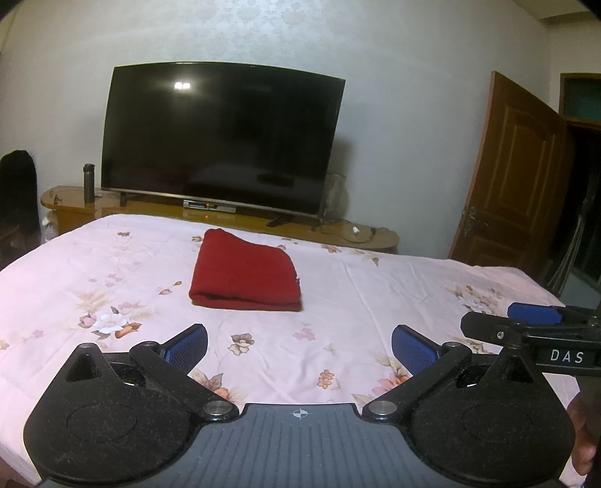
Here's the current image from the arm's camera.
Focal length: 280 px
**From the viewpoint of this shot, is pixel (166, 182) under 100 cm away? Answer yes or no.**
no

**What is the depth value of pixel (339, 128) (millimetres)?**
Estimated at 1472 mm.

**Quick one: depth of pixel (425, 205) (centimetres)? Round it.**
Looks like 166 cm.

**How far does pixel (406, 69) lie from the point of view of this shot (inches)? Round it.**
About 51 in.

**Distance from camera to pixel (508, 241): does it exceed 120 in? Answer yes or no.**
no

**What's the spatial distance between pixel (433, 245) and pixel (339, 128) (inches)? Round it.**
They're about 39 in apart.

